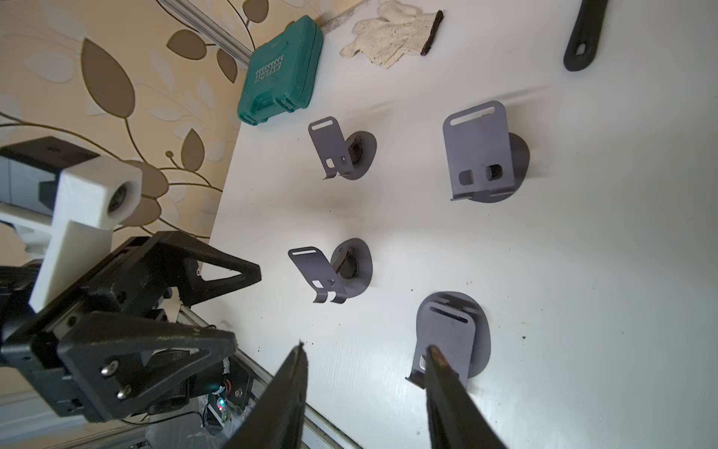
The distance separating the grey round-based metal phone stand located at (452,323) from the fingertips is 20.4 cm.
